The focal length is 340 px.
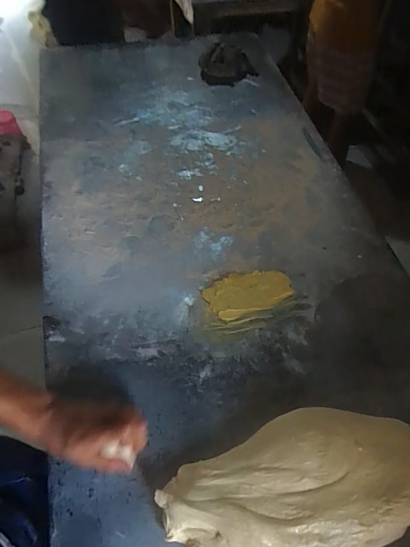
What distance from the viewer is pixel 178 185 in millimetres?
765

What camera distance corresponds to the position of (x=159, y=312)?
56.9 cm

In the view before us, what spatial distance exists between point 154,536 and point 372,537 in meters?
0.263

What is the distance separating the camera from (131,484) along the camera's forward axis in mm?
419

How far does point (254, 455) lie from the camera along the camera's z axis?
1.302 ft

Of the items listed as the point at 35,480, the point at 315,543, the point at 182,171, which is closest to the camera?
the point at 315,543

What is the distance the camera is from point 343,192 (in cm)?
73.9

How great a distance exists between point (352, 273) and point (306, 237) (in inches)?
4.54

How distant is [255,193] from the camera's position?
2.447ft

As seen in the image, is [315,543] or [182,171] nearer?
[315,543]

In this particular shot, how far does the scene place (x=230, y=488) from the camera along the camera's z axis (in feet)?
1.245

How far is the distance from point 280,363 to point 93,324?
11.91 inches

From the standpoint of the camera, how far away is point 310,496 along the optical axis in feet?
1.185

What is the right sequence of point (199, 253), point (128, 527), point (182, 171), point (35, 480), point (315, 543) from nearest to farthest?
point (315, 543), point (128, 527), point (35, 480), point (199, 253), point (182, 171)

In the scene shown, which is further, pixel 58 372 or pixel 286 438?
pixel 58 372

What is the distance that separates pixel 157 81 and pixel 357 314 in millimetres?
913

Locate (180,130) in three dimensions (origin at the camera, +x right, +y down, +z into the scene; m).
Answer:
(-0.050, -0.339, 0.901)

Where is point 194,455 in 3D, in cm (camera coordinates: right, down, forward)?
(-1.5, 24.8, 43.8)

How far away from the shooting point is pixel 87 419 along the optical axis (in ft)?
1.380

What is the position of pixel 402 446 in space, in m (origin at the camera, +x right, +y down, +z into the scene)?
(0.261, 0.228, 0.392)

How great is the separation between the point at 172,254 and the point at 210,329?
18.2 cm

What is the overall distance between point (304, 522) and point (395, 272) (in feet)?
1.478

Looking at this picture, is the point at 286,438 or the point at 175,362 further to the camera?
the point at 175,362
